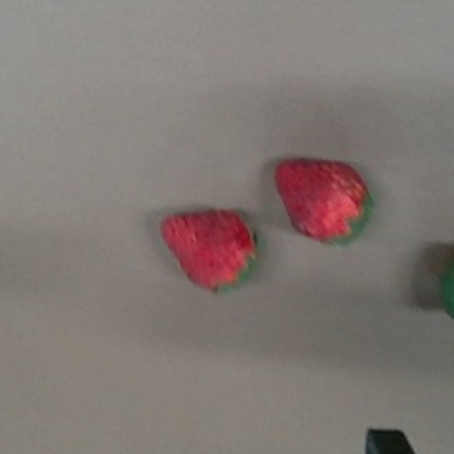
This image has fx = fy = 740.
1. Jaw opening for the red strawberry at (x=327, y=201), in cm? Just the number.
3.3
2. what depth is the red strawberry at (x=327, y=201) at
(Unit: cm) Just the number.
27.3
